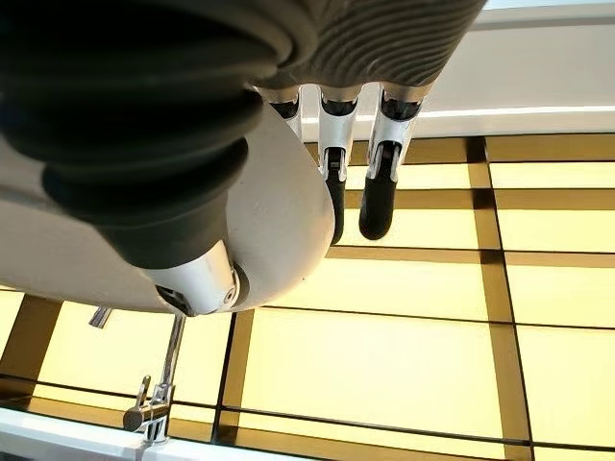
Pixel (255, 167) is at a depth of 13.2 cm.
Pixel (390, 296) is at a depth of 95.2 cm.
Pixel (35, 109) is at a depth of 6.5 cm.
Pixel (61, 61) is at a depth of 6.1 cm.
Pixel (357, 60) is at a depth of 11.7 cm.
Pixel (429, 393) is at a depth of 84.2 cm.
